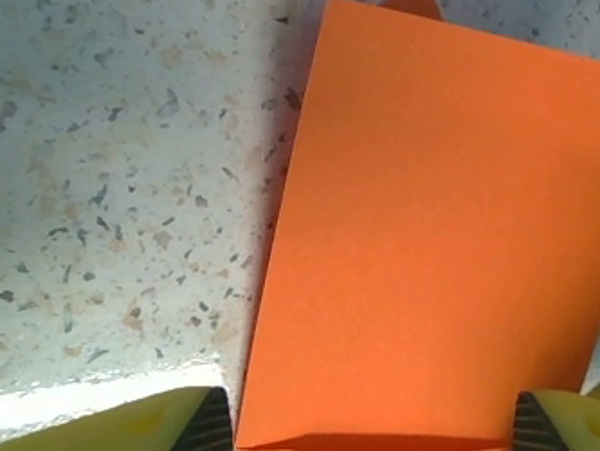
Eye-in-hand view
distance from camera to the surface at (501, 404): 0.167 metres.
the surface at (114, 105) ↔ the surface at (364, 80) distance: 0.045 metres.
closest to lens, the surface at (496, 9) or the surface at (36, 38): The surface at (36, 38).
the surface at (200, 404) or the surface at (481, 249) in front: The surface at (200, 404).
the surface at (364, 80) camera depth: 0.129 metres.
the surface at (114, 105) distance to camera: 0.122 metres.
